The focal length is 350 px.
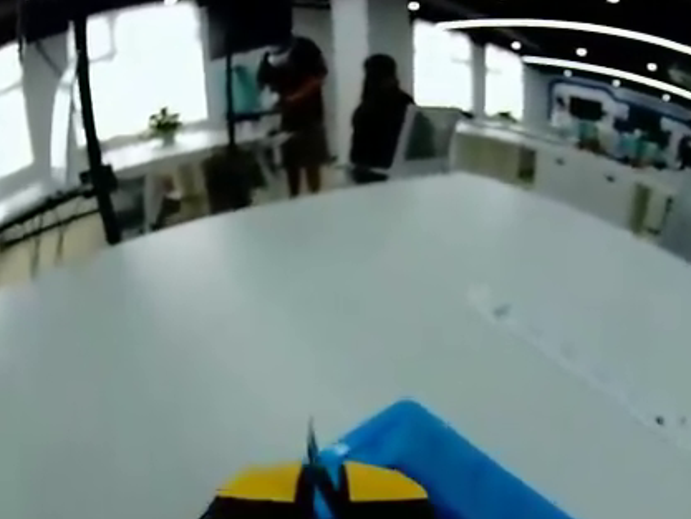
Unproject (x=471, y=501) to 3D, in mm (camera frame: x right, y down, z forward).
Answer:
(69, 124, 143)

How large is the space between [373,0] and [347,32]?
0.483 meters

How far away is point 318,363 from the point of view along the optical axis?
0.278 meters

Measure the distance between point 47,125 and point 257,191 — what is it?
288.0 cm

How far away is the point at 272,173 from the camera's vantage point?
2267mm

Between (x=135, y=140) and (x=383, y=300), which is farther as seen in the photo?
(x=135, y=140)

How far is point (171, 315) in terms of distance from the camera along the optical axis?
333mm

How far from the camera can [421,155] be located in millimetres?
1681

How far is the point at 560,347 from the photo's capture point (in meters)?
0.289

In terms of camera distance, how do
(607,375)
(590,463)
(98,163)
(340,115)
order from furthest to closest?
(340,115) → (98,163) → (607,375) → (590,463)

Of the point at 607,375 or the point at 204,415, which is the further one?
the point at 607,375

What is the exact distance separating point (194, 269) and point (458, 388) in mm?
346

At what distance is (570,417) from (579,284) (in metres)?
0.247

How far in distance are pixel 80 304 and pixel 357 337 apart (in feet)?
1.134

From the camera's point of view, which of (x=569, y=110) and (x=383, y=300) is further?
(x=569, y=110)

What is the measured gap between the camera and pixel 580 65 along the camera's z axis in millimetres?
4293

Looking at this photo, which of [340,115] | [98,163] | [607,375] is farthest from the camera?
[340,115]

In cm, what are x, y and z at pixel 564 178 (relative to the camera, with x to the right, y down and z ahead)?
(153.2, -59.4, 207.4)

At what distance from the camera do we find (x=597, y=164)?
183.5cm

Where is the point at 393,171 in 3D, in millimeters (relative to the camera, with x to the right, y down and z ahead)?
(227, -411, 1600)

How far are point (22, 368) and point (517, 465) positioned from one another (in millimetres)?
455

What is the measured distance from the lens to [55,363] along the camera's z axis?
25.0 centimetres

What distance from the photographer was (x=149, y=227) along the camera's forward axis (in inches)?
69.01
